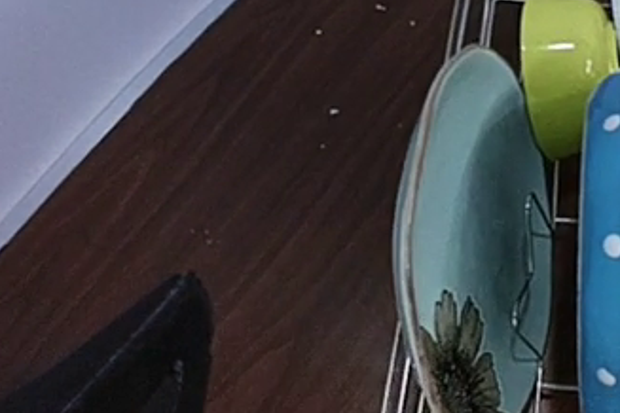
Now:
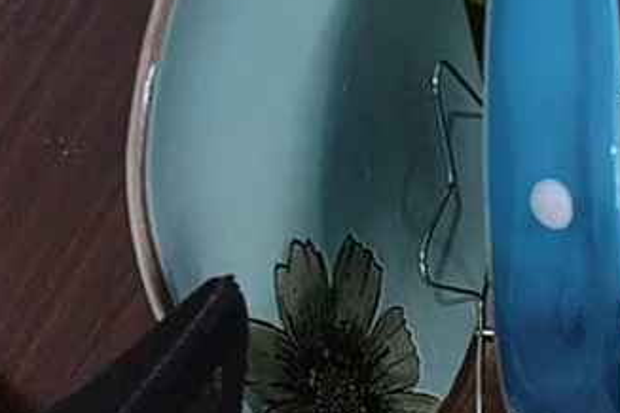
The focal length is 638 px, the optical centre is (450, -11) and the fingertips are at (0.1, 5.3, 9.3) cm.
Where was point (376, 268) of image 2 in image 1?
[480, 322]
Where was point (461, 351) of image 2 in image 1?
[526, 394]
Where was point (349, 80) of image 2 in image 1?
[474, 200]
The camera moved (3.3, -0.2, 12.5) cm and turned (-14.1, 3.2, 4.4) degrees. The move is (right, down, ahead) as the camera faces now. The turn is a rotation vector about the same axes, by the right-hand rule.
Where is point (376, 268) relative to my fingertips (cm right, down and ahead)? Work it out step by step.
Same point in image 1: (480, 322)
Lens distortion: too large to triangulate
Estimated depth ≈ 19.8 cm
Right of the camera ≈ -2.5 cm
Down from the camera ≈ 9.3 cm
Offset = (right, down, depth) - fingertips = (-2.5, 9.3, 19.8) - (0.1, 5.3, 9.3) = (-2.6, 4.0, 10.5) cm
Between the fingers? no
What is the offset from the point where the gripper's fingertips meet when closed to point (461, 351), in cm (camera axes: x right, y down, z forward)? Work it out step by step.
Same point in image 1: (526, 394)
Lens distortion: too large to triangulate
Estimated depth ≈ 22.5 cm
Right of the camera ≈ 0.4 cm
Down from the camera ≈ 14.4 cm
Offset = (right, down, depth) - fingertips = (0.4, 14.4, 22.5) - (0.1, 5.3, 9.3) = (0.3, 9.1, 13.2) cm
Between the fingers? no
